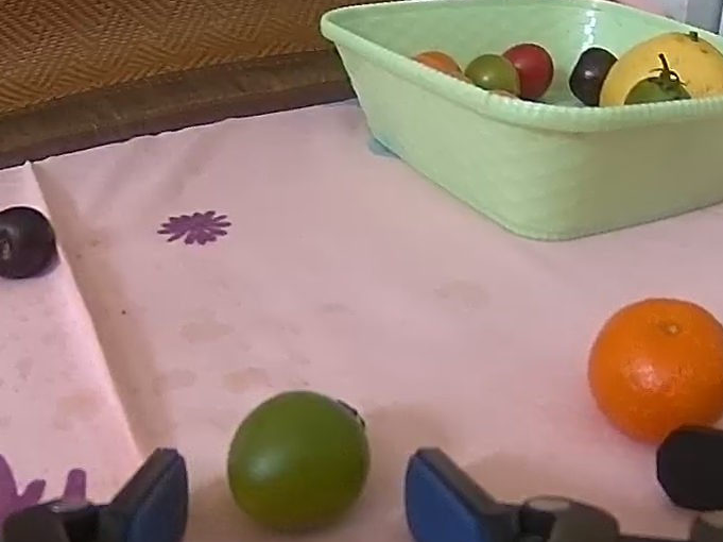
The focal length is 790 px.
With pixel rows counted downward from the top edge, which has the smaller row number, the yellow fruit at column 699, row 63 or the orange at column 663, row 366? the yellow fruit
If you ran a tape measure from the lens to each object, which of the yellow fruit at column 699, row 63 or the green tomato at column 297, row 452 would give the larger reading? the yellow fruit
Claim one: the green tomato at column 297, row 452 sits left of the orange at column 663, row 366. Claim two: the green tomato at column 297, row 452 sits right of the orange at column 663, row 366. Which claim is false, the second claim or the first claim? the second claim
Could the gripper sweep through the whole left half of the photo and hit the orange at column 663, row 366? no
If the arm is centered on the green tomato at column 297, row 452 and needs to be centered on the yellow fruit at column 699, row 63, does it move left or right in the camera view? right
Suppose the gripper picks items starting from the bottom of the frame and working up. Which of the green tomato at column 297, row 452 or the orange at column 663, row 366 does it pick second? the orange
